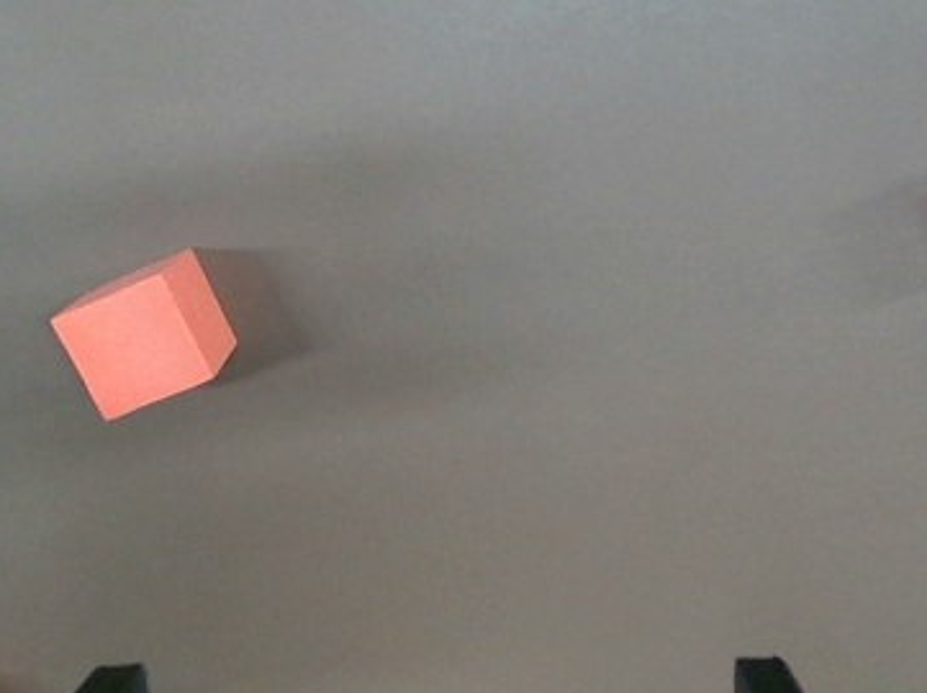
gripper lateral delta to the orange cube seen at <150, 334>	Left 6 in.
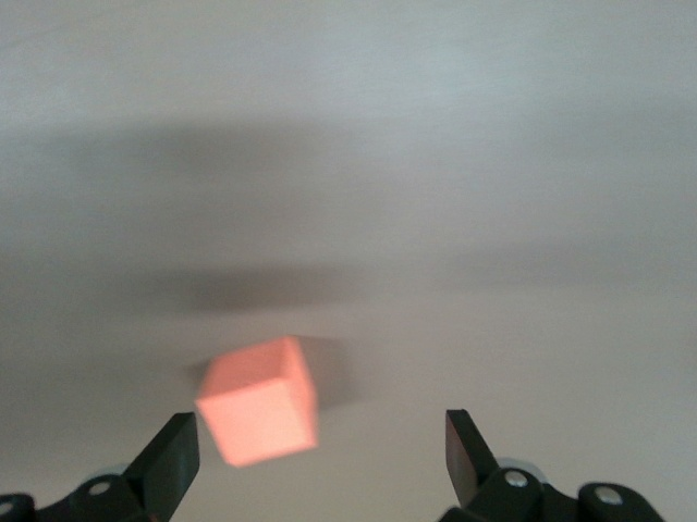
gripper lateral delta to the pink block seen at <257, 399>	Left 2 in.
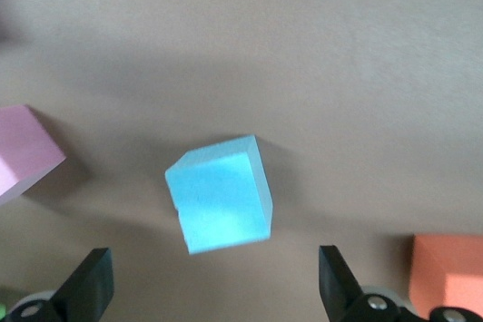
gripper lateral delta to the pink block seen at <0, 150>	Left 7 in.
